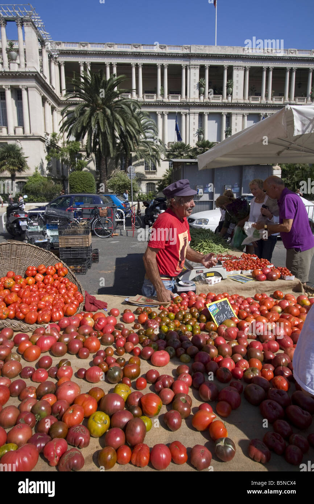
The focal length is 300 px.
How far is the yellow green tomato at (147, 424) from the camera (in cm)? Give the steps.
Edge pixels: (142, 415), (149, 430)
True size ~ 10.0 cm
Apparent size = sqrt((149 - 142)**2 + (430 - 415)**2) = 17 px
Distance from the camera = focal length * true size / apparent size = 300 * 10.0 / 17 = 176.5 cm
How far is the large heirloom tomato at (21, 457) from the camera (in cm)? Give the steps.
Edge pixels: (0, 460), (38, 460)
True size ~ 19.5 cm
Apparent size = 38 - 0 = 38 px
Distance from the camera = focal length * true size / apparent size = 300 * 19.5 / 38 = 153.9 cm
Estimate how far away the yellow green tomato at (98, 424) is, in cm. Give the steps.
Edge pixels: (98, 411), (98, 437)
True size ~ 16.1 cm
Apparent size = 437 - 411 = 26 px
Distance from the camera = focal length * true size / apparent size = 300 * 16.1 / 26 = 185.8 cm
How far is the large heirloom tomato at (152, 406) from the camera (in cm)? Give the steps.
Edge pixels: (151, 392), (151, 417)
True size ~ 15.9 cm
Apparent size = 417 - 392 = 25 px
Distance from the camera = focal length * true size / apparent size = 300 * 15.9 / 25 = 190.8 cm
